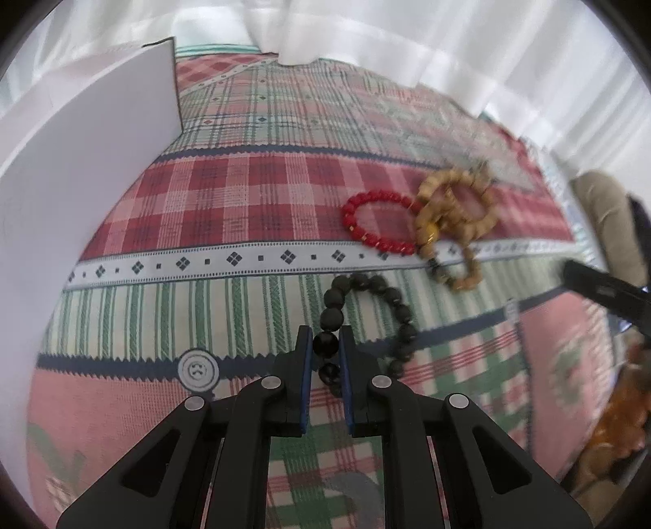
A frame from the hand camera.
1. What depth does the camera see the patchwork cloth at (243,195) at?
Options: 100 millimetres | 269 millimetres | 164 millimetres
164 millimetres
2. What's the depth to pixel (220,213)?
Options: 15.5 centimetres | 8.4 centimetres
15.5 centimetres
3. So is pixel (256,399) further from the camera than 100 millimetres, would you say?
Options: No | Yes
No
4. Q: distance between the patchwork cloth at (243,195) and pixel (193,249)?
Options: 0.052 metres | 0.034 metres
0.052 metres
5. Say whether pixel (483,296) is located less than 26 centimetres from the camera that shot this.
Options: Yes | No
Yes
